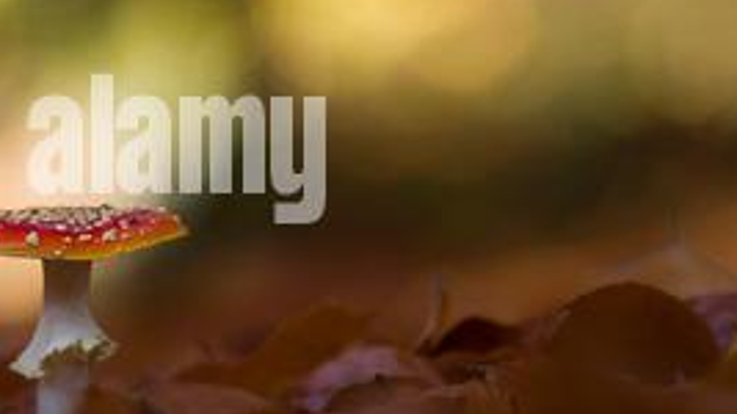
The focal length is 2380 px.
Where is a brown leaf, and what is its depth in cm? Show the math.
Position in the image: (288, 351)
Opposite edges: (186, 379), (368, 318)
Apparent size = √((368 − 186)² + (379 − 318)²) = 192 px
Physical size ≈ 8.3 cm
Distance from the camera = focal length × physical size / apparent size = 2380 × 8.3 / 192 = 102.9 cm
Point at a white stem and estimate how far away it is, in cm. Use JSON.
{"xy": [62, 346], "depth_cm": 99.3}
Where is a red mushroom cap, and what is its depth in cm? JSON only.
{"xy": [67, 233], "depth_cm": 96.2}
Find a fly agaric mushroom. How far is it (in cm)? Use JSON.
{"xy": [64, 288], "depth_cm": 99.8}
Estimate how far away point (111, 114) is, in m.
1.02
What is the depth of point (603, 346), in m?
1.00
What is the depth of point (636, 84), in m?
1.03
